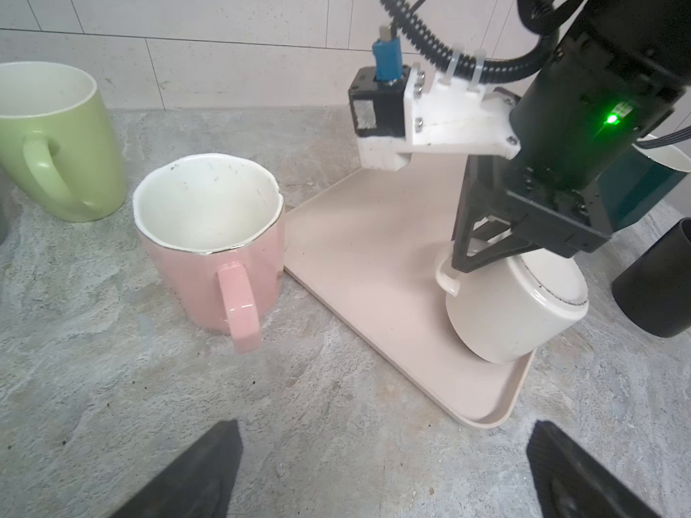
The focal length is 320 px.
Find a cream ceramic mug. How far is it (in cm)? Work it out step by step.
Position in the image: (512, 313)
Endpoints: (448, 316), (587, 297)
Span in pixels = √((587 − 448)² + (316 − 297)²) = 140 px
Real span ≈ 10.5 cm
Depth = focal length × real span / span in pixels = 320 × 10.5 / 140 = 24.0 cm
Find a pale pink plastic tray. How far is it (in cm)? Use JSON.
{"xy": [388, 253], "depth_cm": 34.6}
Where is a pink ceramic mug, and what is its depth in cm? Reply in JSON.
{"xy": [217, 263], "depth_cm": 18.3}
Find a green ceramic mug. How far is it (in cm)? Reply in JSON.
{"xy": [86, 142], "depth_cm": 25.5}
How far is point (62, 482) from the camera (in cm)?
18.7
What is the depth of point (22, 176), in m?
0.245
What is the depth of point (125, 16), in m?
0.390
